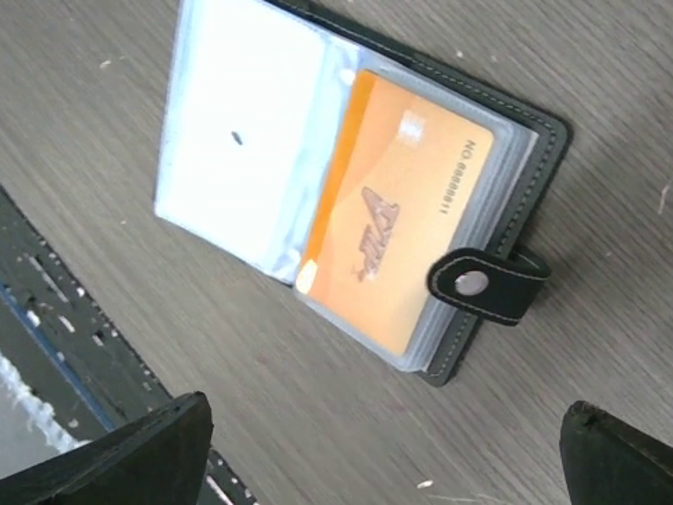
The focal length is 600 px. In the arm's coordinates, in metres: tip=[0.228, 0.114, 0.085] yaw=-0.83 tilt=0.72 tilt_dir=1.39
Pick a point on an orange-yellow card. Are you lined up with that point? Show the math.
Orange-yellow card: at (412, 148)
Where the gripper would land if it went straight down: (489, 328)
Error right in the image ≈ -0.023 m
Error up in the image ≈ 0.062 m
Image right, in the arm's axes = (cos(yaw), sin(yaw)) = (cos(-0.83), sin(-0.83)) = (0.675, -0.738)
Image up, in the arm's axes = (-sin(yaw), cos(yaw)) = (0.738, 0.675)
Move = error right × image right + error up × image up = -0.023 × (0.675, -0.738) + 0.062 × (0.738, 0.675) = (0.030, 0.059) m
Target = tip + move = (0.228, 0.114) + (0.030, 0.059) = (0.258, 0.173) m
Distance to move = √(0.030² + 0.059²) = 0.066 m
Lined up (within 0.02 m)? 0.066 ≥ 0.02, so no
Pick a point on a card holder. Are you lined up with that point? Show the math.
Card holder: at (452, 287)
Where the gripper would land if it went straight down: (489, 328)
Error right in the image ≈ 0.001 m
Error up in the image ≈ 0.023 m
Image right, in the arm's axes = (cos(yaw), sin(yaw)) = (cos(-0.83), sin(-0.83)) = (0.675, -0.738)
Image up, in the arm's axes = (-sin(yaw), cos(yaw)) = (0.738, 0.675)
Move = error right × image right + error up × image up = 0.001 × (0.675, -0.738) + 0.023 × (0.738, 0.675) = (0.018, 0.015) m
Target = tip + move = (0.228, 0.114) + (0.018, 0.015) = (0.246, 0.129) m
Distance to move = √(0.018² + 0.015²) = 0.023 m
Lined up (within 0.02 m)? 0.023 ≥ 0.02, so no
